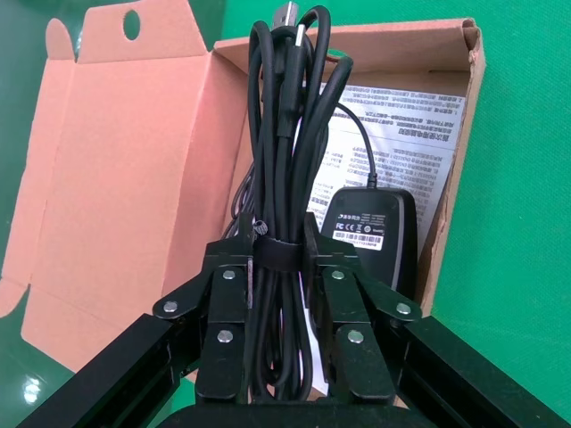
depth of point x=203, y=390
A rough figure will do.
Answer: 3 in.
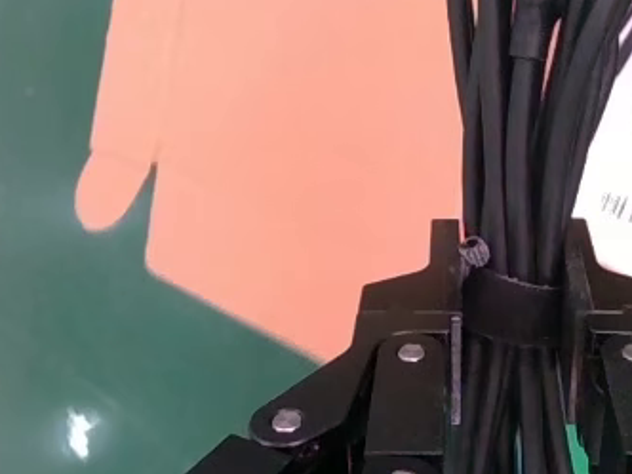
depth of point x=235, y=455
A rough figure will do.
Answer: 4 in.
